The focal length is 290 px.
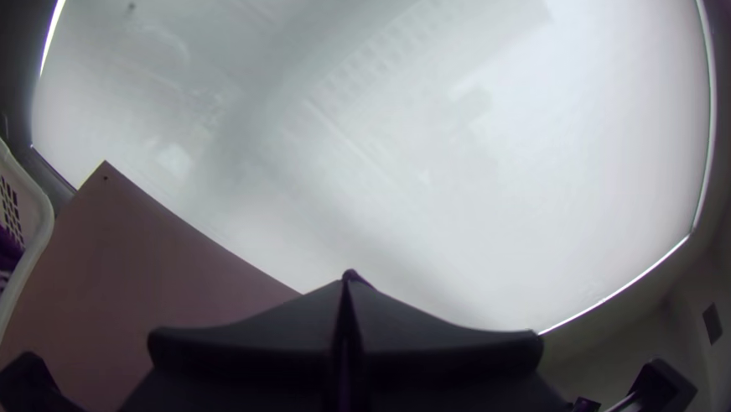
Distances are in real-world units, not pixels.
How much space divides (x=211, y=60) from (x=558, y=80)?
1.870 ft

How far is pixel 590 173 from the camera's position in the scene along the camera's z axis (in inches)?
20.11

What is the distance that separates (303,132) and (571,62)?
19.19 inches

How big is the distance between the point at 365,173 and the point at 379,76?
173mm

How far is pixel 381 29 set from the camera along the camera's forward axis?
13.71 inches

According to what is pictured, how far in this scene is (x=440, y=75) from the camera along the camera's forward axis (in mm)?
394

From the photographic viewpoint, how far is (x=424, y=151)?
47.9 cm

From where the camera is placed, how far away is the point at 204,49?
0.339 m

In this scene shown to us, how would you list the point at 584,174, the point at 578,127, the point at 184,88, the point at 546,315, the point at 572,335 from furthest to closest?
the point at 572,335
the point at 546,315
the point at 584,174
the point at 578,127
the point at 184,88

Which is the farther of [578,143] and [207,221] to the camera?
[207,221]

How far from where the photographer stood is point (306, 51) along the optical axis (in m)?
0.364

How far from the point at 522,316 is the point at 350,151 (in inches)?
35.72

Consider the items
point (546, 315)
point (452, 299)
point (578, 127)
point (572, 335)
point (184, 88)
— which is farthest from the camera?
point (572, 335)

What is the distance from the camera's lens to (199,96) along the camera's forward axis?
389mm

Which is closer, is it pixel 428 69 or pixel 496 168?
pixel 428 69

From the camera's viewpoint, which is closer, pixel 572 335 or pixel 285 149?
pixel 285 149

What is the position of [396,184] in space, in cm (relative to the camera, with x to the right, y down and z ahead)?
(5.6, -3.9, 52.2)

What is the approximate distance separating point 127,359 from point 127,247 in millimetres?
158

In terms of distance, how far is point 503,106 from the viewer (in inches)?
16.77

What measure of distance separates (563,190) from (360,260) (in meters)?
0.500

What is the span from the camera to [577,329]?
114.8cm

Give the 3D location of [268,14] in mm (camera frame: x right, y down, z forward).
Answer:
(-128, -267, 321)

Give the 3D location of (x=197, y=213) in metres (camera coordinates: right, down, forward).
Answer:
(-0.360, 0.015, 0.548)
